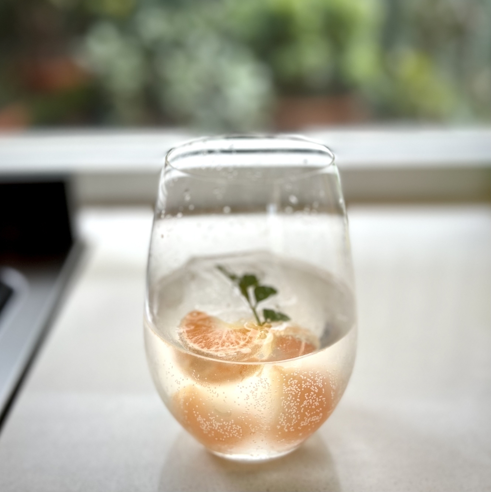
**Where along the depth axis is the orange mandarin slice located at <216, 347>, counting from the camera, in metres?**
0.359 meters

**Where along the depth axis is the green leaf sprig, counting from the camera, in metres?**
0.394 meters

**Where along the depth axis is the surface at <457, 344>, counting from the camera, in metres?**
0.484 meters

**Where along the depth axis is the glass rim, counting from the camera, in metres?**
0.408 meters

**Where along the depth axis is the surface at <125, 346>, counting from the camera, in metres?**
0.484 meters

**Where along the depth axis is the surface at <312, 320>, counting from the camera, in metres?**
0.413 meters

